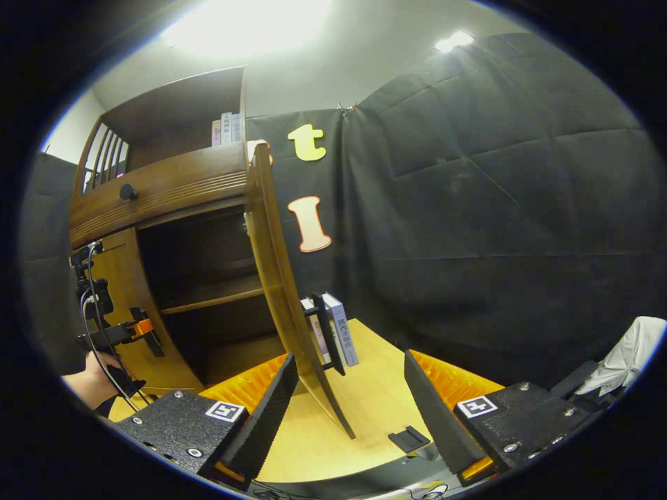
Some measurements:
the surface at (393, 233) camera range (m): 0.915
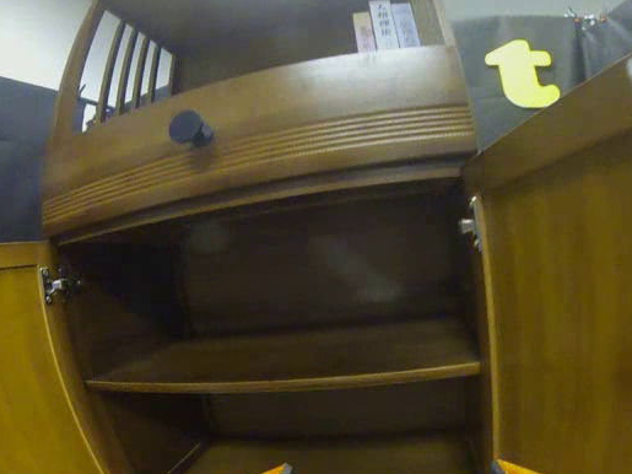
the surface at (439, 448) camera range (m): 0.617
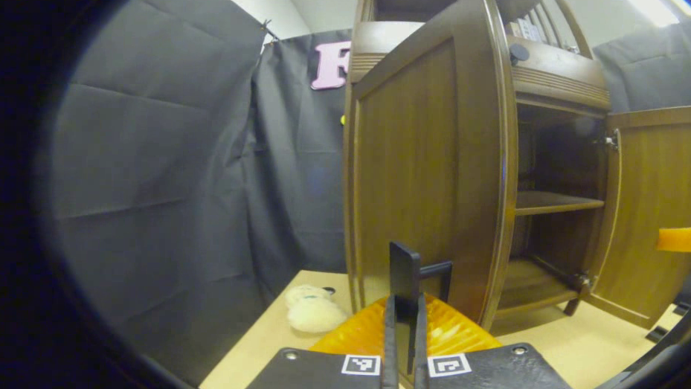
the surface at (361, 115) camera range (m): 0.360
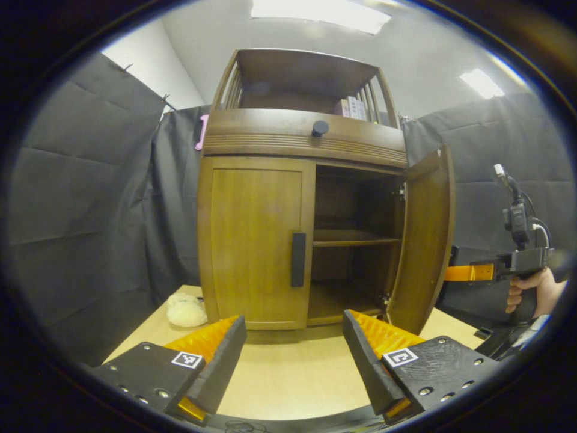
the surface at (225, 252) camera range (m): 0.455
